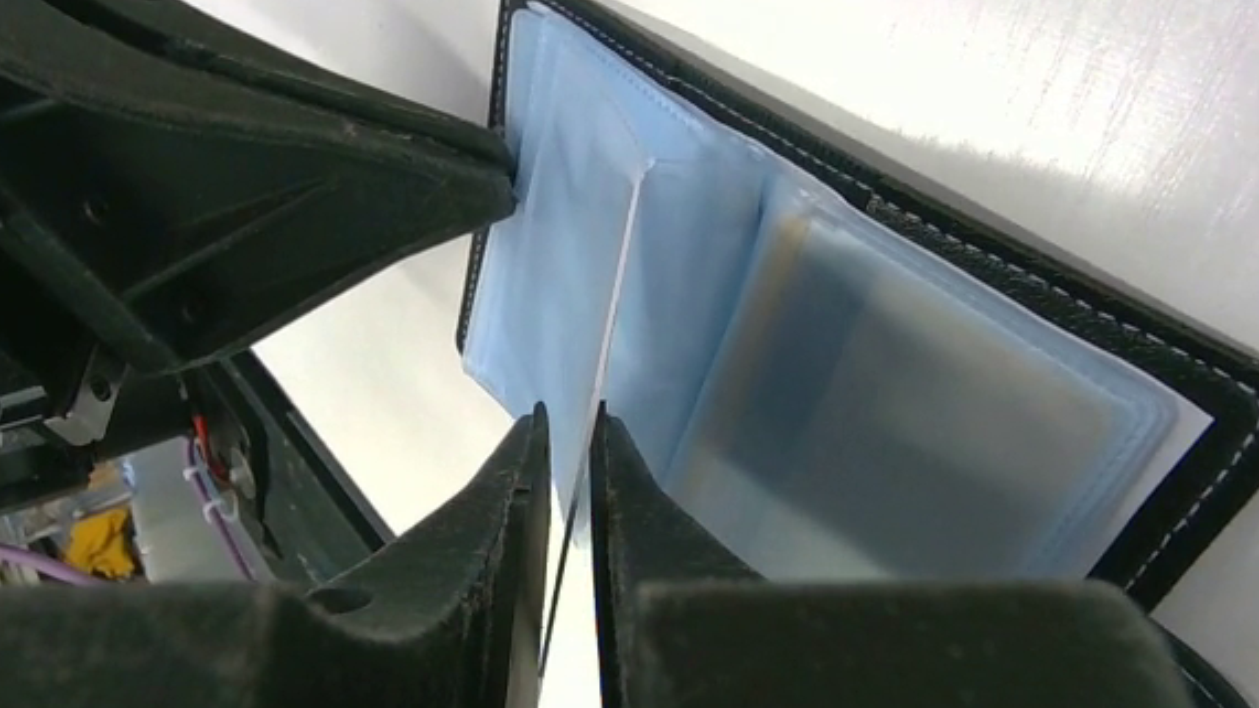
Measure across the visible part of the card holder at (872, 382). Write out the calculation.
True span ≈ 13.7 cm
Opposite edges: (514, 216), (1194, 556)
Span in the image = √((1194 - 514)² + (556 - 216)²) = 760 px
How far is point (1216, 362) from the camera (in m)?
0.101
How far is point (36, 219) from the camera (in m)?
0.148
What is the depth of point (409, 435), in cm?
29.5
